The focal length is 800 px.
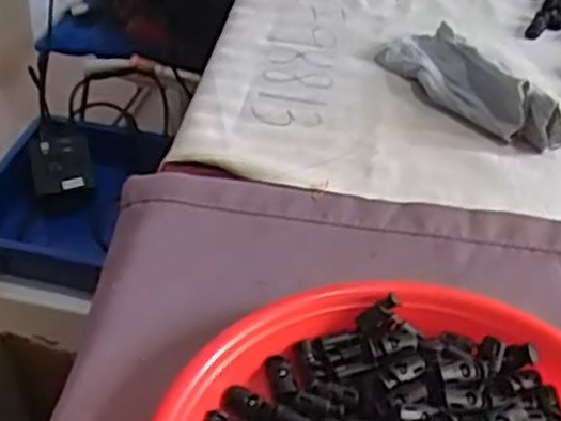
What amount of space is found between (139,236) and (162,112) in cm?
67.4

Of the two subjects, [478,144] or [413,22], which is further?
[413,22]

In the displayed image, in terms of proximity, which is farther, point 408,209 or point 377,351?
point 408,209

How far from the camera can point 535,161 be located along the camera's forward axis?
59.8 centimetres

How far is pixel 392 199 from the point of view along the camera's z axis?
55.6 cm

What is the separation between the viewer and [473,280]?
506 mm

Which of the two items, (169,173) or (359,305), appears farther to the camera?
(169,173)

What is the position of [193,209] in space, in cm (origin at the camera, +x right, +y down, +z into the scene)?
(-5.9, 0.0, 54.0)

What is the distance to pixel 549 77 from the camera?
68.7 cm

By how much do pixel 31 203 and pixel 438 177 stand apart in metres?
0.600

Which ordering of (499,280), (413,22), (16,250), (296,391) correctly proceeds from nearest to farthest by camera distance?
(296,391) → (499,280) → (413,22) → (16,250)

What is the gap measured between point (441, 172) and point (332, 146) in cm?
8.3

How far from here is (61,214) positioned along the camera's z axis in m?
1.004

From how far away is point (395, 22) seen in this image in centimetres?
75.1

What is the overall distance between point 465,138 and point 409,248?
13.6cm

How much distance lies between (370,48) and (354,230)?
0.802 ft

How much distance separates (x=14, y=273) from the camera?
915 millimetres

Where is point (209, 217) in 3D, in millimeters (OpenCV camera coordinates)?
(-47, 5, 534)

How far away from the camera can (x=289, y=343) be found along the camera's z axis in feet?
1.466

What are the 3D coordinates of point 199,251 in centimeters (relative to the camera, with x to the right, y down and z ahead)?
(-5.2, 2.6, 51.0)

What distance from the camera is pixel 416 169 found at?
58.9cm

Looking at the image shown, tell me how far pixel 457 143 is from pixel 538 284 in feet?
0.492

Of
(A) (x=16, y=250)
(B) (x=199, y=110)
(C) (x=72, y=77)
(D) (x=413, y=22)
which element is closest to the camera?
(B) (x=199, y=110)
